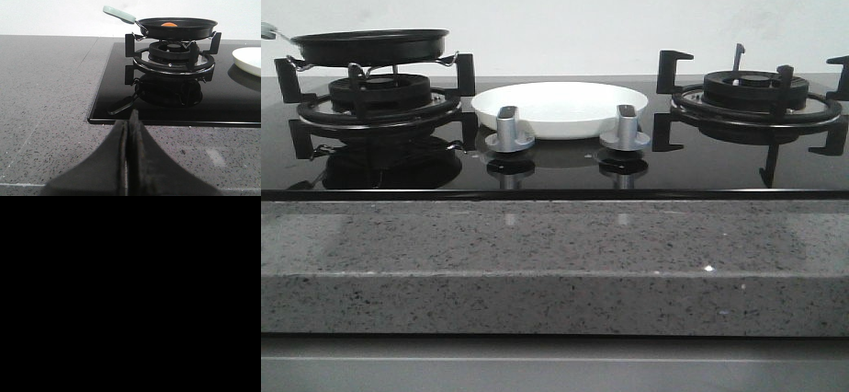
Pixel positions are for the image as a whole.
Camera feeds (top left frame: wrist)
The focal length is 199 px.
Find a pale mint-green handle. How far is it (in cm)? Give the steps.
Position in the image: (119, 14)
Endpoints: (103, 8), (135, 21)
Size in the image = √((135 - 103)² + (21 - 8)²) = 35 px
Physical size ≈ 6.3 cm
Distance = focal length × physical size / size in the image = 199 × 6.3 / 35 = 35.8 cm
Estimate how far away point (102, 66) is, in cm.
43.6
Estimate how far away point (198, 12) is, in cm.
67.3
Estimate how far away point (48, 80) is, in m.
0.362
